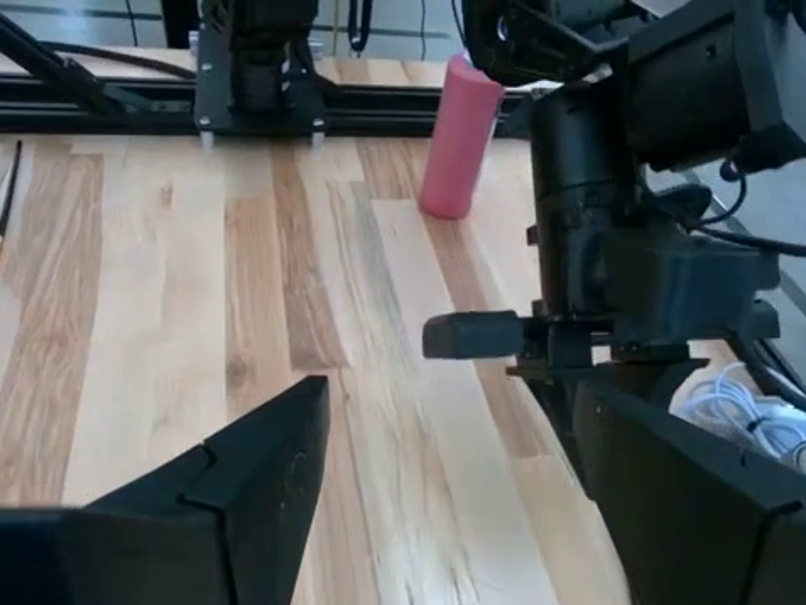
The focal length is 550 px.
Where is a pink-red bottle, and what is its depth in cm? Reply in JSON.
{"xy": [472, 98], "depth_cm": 42.5}
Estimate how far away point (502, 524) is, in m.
0.33
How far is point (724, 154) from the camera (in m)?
0.24
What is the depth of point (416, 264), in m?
0.47
